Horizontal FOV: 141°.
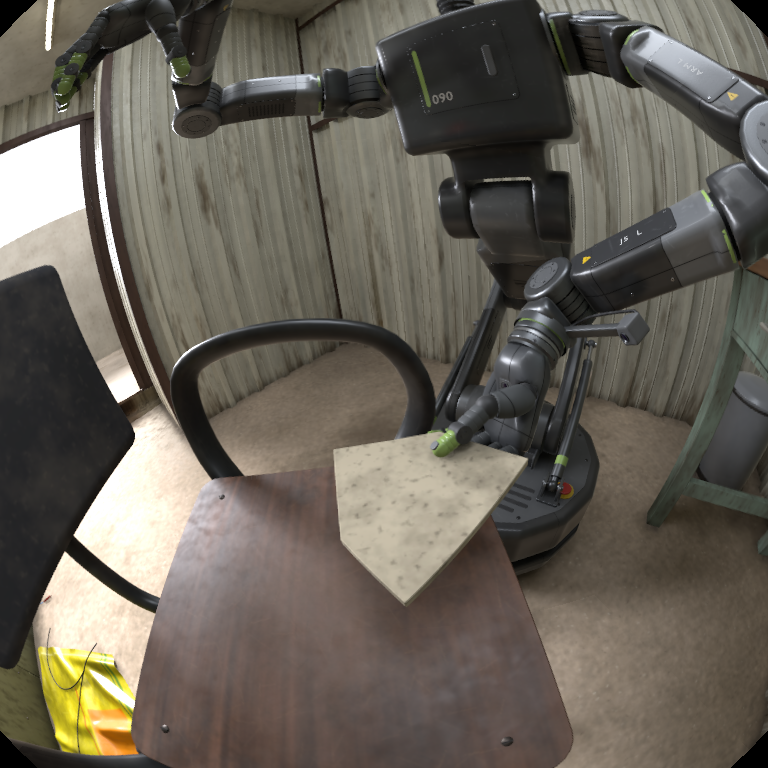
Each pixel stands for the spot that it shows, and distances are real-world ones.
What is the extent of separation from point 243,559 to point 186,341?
1.328 meters

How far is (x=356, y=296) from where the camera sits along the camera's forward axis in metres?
1.858

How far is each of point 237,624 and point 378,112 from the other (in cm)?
81.5

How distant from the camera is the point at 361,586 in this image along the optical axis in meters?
0.274

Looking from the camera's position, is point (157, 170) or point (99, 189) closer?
point (157, 170)

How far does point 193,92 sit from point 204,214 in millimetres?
1118

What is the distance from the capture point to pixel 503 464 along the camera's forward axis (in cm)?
23.7

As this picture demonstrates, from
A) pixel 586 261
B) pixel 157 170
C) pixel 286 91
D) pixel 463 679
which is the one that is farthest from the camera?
pixel 157 170

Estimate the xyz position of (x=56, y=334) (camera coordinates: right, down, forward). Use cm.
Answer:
(-40.6, -6.1, 22.9)

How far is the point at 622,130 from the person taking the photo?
0.612 meters

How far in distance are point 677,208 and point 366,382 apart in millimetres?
1495

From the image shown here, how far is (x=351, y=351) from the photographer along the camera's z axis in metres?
1.991

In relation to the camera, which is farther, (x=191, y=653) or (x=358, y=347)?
(x=358, y=347)

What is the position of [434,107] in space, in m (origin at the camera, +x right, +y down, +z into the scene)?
(0.078, -0.427, 0.344)

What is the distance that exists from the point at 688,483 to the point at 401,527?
84.0cm

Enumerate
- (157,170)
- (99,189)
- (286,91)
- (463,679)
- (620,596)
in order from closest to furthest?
(463,679) → (286,91) → (620,596) → (157,170) → (99,189)

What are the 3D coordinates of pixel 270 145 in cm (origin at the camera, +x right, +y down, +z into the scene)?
(-62.0, -130.2, 127.5)

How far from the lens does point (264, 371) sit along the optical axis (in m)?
1.690

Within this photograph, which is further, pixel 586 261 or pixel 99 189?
pixel 99 189

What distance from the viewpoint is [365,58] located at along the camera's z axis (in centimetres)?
99.4

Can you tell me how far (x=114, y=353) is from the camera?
3.117m

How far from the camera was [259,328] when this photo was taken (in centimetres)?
38.2

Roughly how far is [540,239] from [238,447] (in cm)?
130.5
